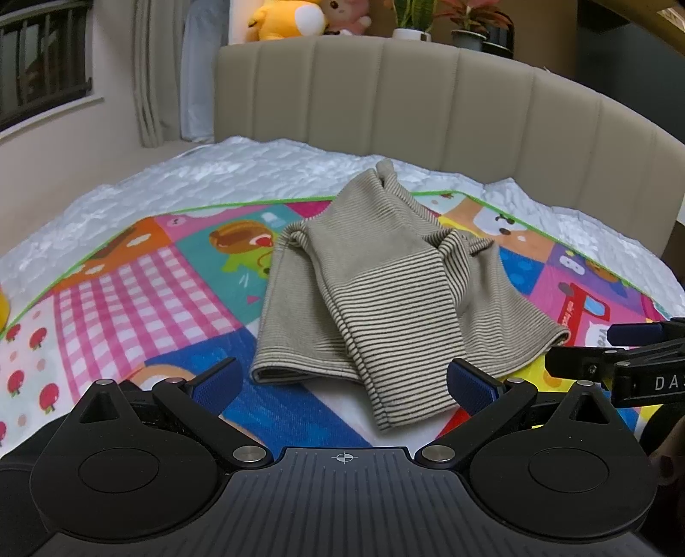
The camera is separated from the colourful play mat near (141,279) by 33.3 centimeters.
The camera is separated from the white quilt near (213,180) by 60.2 centimeters.
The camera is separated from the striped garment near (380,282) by 24.6 centimeters.
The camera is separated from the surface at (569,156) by 57.2 centimeters.
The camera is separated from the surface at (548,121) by 55.5 centimeters.
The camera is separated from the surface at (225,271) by 36.5 centimeters.
